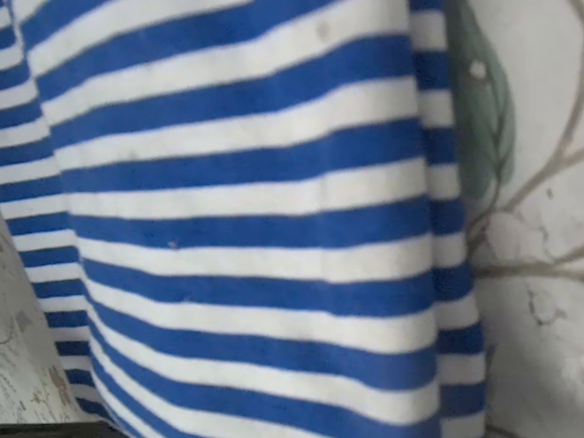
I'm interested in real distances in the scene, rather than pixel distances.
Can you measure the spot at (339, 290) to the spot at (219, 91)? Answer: 3.3 cm
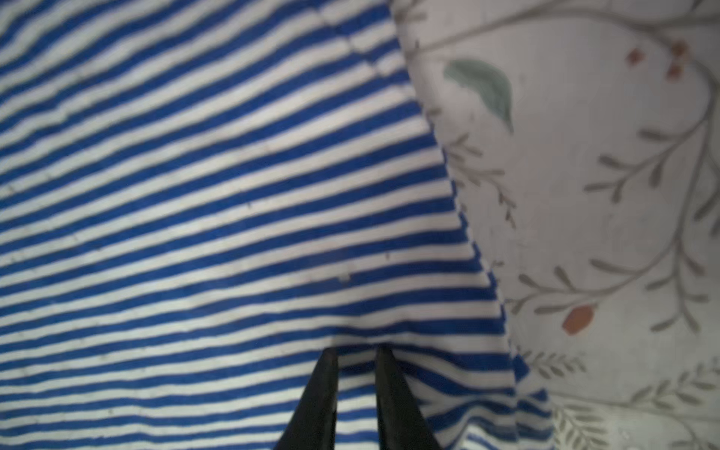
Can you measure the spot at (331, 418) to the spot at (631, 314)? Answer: 10.2 cm
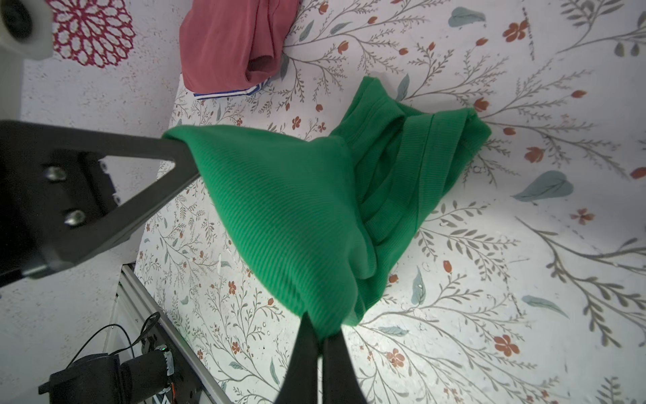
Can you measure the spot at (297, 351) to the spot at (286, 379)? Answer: 1.0 cm
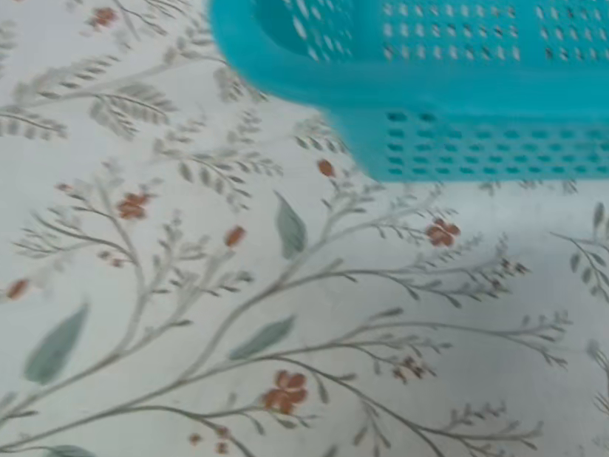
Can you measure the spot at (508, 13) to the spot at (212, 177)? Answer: 18.7 cm
